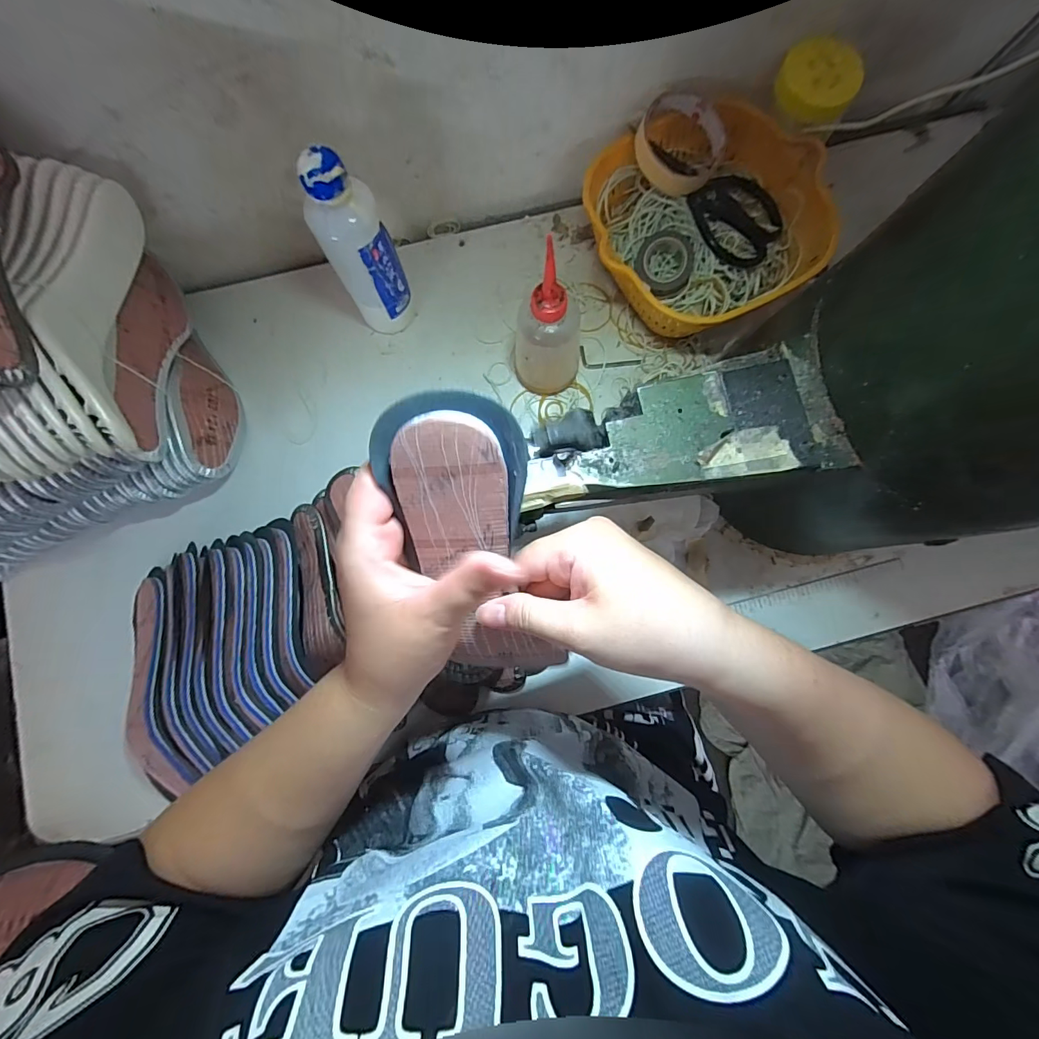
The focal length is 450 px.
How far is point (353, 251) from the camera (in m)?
0.378
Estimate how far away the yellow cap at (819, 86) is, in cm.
40.9
